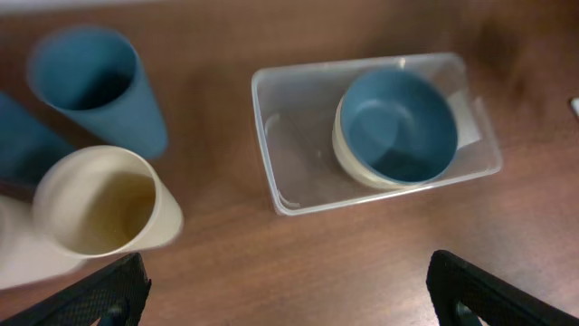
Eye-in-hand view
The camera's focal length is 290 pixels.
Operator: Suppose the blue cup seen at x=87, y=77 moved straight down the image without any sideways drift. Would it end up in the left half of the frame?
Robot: yes
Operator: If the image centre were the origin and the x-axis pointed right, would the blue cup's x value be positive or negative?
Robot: negative
